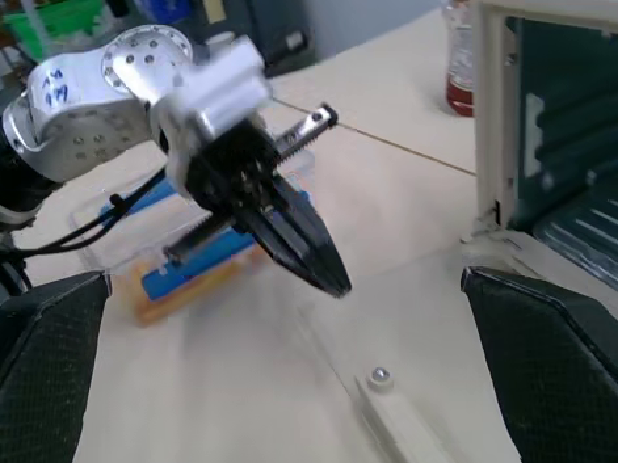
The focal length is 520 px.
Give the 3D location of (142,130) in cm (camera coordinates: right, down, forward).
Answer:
(-10.0, -6.1, 30.7)

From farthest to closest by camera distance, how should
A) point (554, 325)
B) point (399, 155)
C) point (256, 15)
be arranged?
point (256, 15), point (399, 155), point (554, 325)

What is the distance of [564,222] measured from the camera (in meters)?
0.337

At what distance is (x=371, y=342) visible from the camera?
12.84 inches

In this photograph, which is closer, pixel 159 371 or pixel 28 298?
pixel 28 298

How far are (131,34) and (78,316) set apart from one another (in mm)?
252

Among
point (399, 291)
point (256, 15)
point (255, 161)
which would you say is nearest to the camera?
point (255, 161)

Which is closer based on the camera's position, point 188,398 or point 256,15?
point 188,398

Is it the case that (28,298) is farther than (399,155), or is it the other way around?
(399,155)

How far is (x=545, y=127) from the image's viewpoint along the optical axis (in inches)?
12.56

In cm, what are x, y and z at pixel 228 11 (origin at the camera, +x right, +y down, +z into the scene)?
(-16.8, -45.7, 108.1)

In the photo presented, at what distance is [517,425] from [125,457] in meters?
0.271

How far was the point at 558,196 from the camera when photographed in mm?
346

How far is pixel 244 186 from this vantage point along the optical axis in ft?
0.893

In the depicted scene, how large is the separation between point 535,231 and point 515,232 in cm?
1.5

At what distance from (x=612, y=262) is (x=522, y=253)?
0.046m

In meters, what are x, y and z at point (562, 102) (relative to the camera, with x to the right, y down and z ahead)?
(0.145, -0.074, 0.314)

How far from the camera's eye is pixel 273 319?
366mm

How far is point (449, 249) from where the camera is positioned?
386 millimetres

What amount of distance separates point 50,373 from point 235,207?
0.210 metres

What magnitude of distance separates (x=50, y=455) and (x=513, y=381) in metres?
0.071

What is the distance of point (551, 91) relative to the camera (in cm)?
30.8

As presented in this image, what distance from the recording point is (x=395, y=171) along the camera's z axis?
49.6cm
